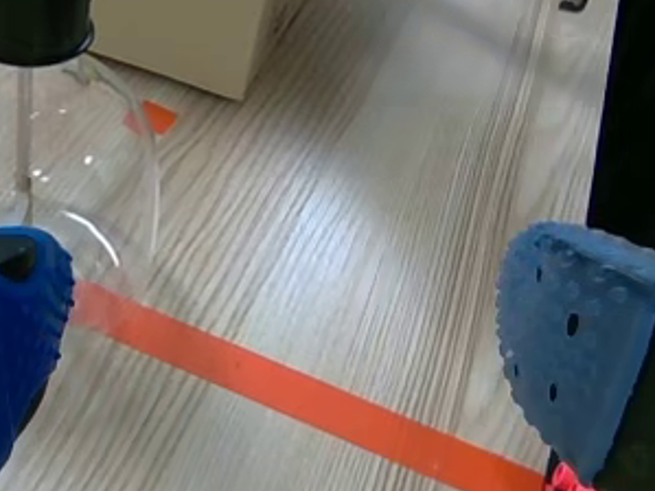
What is the true 3D distance from the surface at (53,14) to the surface at (535,321)?

Best guess: 16.3 centimeters.

Depth of the surface at (513,33) from the viewer?

Looks like 52.9 centimeters.

How far off is the surface at (553,299) from whoever took this picture?

Depth: 12.0 centimeters.

How far is the surface at (53,14) from where the picture was taken?

Close to 22.7 centimeters.

Estimate the camera's range to the surface at (537,351).

Roughly 12.6 centimeters.

Say whether the surface at (426,266) sits closer to the lens than the surface at (215,465) does. (yes/no)

no

The surface at (426,266) to the surface at (215,465), how far?

That's roughly 13.6 centimeters.

